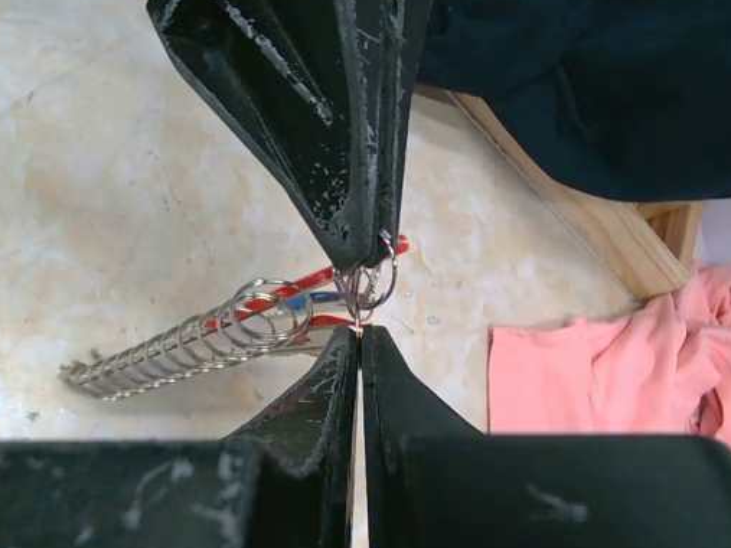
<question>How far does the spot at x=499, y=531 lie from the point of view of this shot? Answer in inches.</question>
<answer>1.2 in</answer>
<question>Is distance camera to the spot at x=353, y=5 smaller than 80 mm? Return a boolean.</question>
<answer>false</answer>
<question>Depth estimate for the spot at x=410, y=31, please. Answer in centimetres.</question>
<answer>13.2 cm</answer>
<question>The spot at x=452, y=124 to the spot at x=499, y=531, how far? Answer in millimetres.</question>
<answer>430 mm</answer>
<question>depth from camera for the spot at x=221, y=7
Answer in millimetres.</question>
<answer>135 mm</answer>
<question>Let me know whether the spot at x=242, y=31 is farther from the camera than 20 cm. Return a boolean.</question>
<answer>false</answer>
